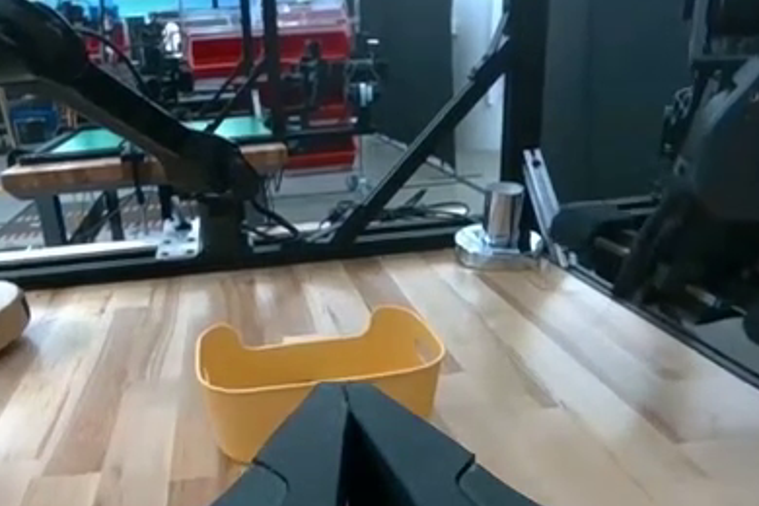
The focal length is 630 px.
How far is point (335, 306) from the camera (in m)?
0.62
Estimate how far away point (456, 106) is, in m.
0.70
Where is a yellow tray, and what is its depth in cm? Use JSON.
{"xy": [259, 396], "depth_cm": 37.1}
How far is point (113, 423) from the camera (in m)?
0.45
